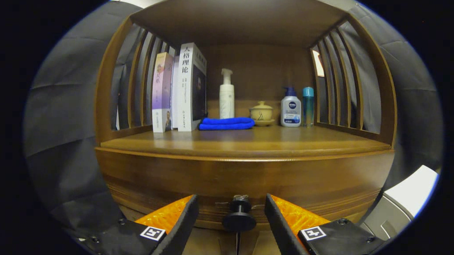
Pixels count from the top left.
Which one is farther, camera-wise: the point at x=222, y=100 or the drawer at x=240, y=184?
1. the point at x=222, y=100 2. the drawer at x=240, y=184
1. the point at x=222, y=100
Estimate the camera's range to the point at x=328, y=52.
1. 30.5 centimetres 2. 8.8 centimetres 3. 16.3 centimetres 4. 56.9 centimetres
1. 30.5 centimetres
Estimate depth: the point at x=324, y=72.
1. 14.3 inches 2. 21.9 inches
1. 14.3 inches
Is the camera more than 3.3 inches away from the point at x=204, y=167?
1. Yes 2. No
1. Yes
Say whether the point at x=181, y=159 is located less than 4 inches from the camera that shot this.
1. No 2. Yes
1. No
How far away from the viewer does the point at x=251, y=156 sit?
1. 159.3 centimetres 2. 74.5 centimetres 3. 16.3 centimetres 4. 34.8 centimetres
3. 16.3 centimetres
